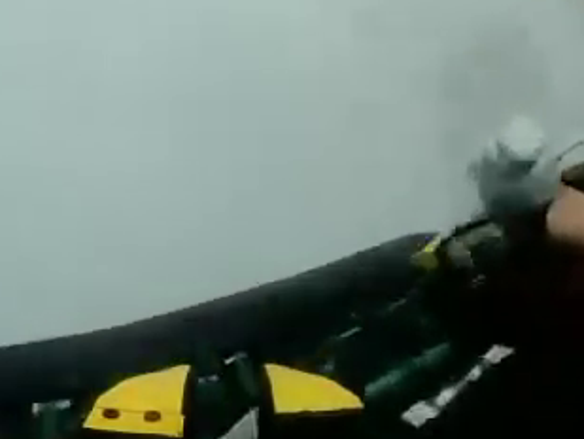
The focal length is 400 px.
1. How far off is the point at column 161, row 53 from whoever took this picture, in m?
Approximately 0.545 m.
2. what is distance of the point at column 280, row 245 to the camera
I need it in m.
Approximately 0.657 m.
3. At what distance from the camera does the point at column 154, row 250 appear, in m?
Approximately 0.557 m.
4. How far from the camera would you say the point at column 188, row 17 is, in m?
Approximately 0.561 m.
5. i need the depth for the point at column 384, row 292
I need it in m.
Approximately 0.437 m.
